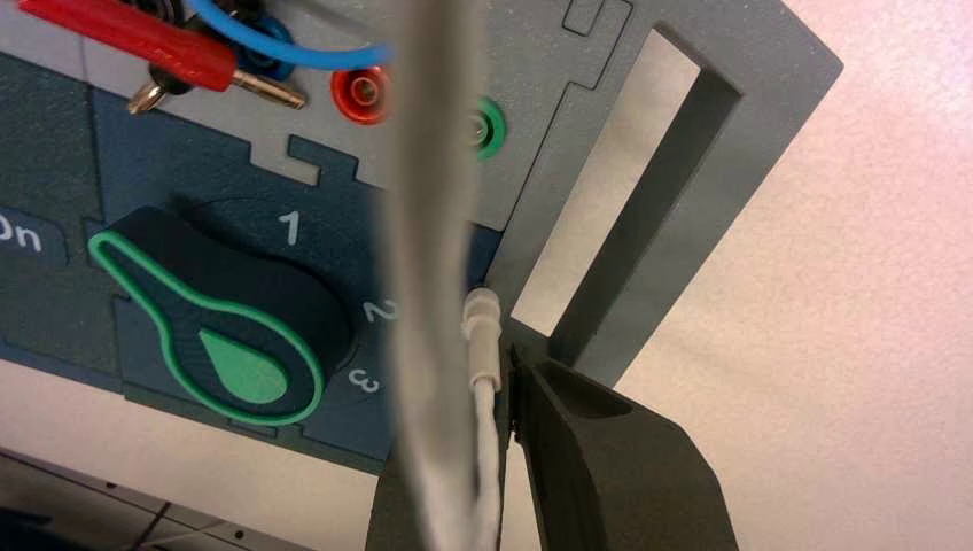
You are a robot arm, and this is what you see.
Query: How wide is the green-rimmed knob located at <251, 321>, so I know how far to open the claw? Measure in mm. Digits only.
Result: 38
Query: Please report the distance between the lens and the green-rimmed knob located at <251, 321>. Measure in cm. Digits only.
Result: 11.7
